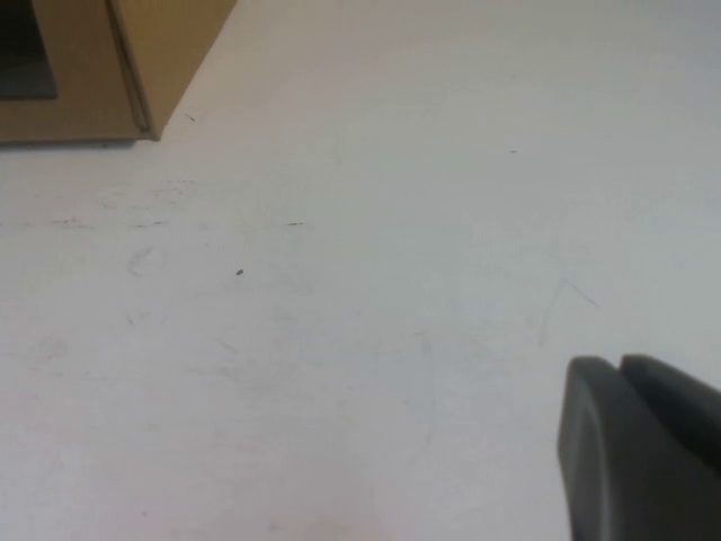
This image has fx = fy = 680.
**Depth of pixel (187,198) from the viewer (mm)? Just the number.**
412

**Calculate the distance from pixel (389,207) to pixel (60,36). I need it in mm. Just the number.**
226

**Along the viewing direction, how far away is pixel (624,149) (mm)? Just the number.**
417

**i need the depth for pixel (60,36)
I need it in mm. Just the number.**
415

